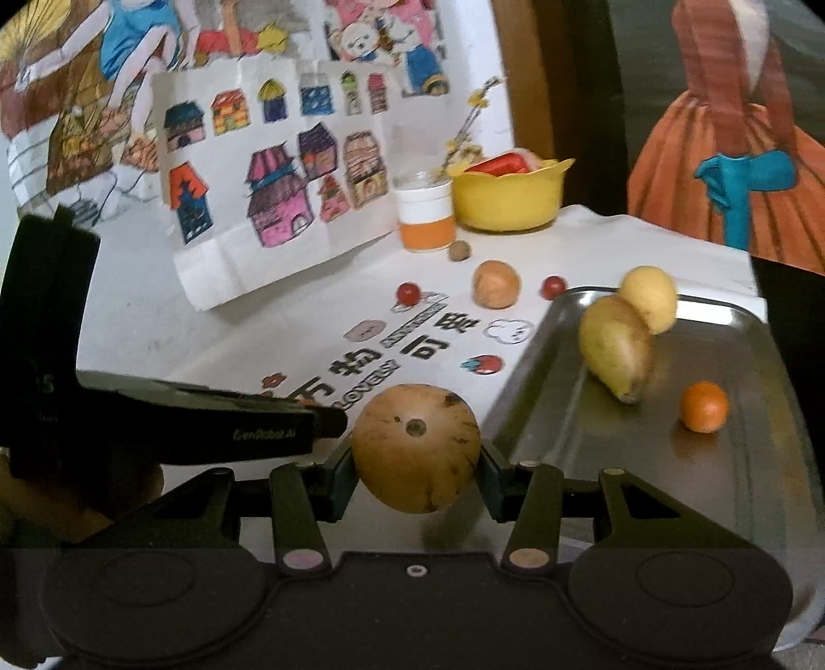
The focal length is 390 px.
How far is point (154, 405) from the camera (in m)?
0.100
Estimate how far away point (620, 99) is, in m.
0.603
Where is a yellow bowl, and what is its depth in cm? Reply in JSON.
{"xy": [505, 203], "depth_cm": 49.9}
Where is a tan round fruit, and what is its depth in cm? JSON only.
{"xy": [416, 438], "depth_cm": 11.7}
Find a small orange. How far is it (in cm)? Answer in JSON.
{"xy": [706, 405], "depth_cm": 17.4}
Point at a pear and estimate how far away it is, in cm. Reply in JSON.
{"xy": [614, 336], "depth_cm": 21.8}
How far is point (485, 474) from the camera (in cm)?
11.5
